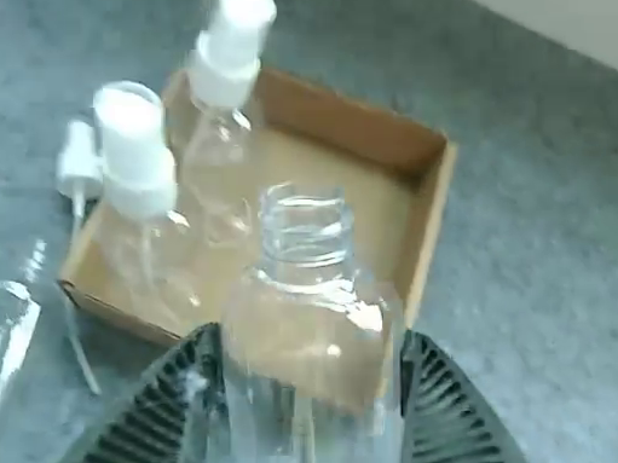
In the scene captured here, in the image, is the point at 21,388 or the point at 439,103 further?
the point at 439,103

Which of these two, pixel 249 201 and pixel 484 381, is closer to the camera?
pixel 484 381

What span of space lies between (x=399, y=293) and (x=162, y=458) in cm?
19.8

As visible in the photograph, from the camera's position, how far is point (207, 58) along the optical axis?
0.192 m

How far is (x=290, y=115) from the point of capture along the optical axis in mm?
327

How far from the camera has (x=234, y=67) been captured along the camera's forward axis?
189 millimetres

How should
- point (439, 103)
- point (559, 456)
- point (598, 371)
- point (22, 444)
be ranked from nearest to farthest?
point (22, 444) < point (559, 456) < point (598, 371) < point (439, 103)

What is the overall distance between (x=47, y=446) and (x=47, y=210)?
0.392 feet

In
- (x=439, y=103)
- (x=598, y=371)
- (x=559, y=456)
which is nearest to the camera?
(x=559, y=456)

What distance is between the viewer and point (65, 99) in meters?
0.322

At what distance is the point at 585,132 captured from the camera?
37.2 cm

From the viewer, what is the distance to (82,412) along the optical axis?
249mm

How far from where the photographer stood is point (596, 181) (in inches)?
13.97

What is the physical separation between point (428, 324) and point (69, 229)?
0.648ft

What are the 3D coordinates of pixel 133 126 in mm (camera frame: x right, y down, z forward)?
(-48, -29, 149)

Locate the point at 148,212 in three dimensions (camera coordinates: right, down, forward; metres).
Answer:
(-0.052, -0.006, 0.177)

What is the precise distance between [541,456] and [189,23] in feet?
1.075

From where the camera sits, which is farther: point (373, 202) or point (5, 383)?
point (373, 202)

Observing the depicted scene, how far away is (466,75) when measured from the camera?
0.379m

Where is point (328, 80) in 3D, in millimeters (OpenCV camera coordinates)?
(13, -99, 359)

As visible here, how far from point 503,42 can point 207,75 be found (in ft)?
0.924

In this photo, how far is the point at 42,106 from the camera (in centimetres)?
31.8

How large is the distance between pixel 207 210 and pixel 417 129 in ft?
0.408
